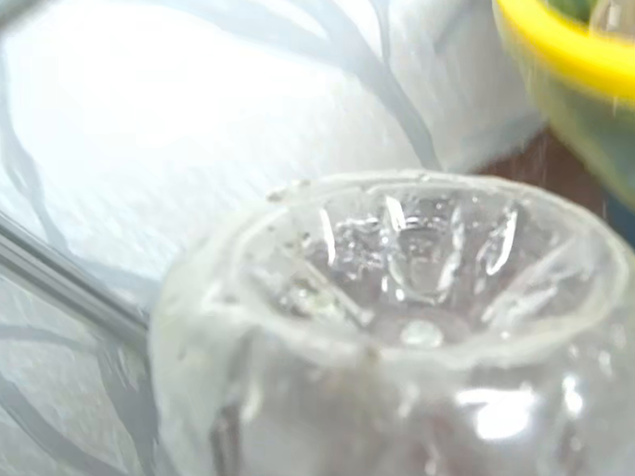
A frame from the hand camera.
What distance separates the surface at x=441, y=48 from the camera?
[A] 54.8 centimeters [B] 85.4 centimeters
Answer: [A] 54.8 centimeters
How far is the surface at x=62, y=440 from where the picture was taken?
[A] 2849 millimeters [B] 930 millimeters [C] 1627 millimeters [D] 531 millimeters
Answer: [D] 531 millimeters
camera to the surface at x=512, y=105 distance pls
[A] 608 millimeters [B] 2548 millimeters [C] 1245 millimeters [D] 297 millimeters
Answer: [A] 608 millimeters
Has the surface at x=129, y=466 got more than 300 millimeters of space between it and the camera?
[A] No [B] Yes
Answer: [B] Yes
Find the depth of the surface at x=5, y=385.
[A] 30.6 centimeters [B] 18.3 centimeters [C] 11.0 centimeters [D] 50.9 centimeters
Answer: [D] 50.9 centimeters
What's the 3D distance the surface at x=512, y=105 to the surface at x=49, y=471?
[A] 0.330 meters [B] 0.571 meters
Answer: [B] 0.571 meters
